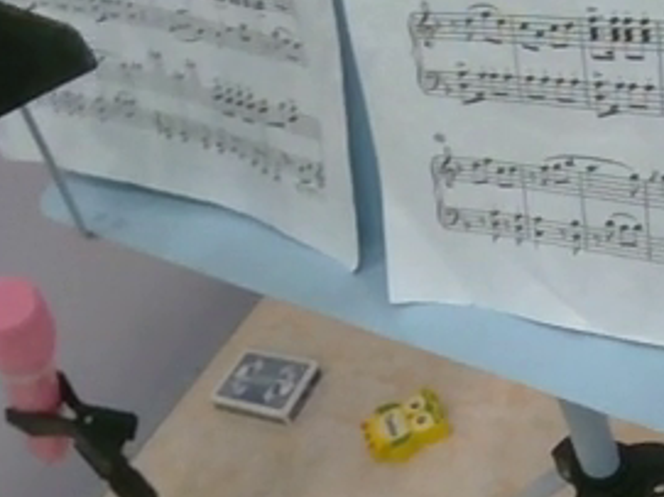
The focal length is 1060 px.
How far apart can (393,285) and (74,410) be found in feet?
1.49

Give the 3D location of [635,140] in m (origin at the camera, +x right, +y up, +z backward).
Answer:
(0.075, 0.027, -0.259)

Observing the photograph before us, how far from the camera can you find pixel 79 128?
45.9cm

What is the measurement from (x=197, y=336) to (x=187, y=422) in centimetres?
13.7

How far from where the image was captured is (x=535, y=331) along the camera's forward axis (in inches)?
11.90

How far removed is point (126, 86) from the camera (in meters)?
0.43

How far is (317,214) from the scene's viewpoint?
36.7 centimetres

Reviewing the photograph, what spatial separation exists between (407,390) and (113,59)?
57.7 cm

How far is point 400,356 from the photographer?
0.99 metres

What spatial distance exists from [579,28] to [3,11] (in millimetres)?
159

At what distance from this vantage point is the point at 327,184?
1.174ft

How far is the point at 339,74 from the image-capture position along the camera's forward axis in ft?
1.08

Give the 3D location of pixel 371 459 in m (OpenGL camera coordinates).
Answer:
(0.035, -0.181, -0.905)

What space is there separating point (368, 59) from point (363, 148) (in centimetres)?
3.7

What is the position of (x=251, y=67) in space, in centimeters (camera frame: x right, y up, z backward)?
(-2.4, 5.8, -36.5)

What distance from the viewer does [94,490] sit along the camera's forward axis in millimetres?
1048

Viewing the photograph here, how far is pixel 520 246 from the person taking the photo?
30.0 cm
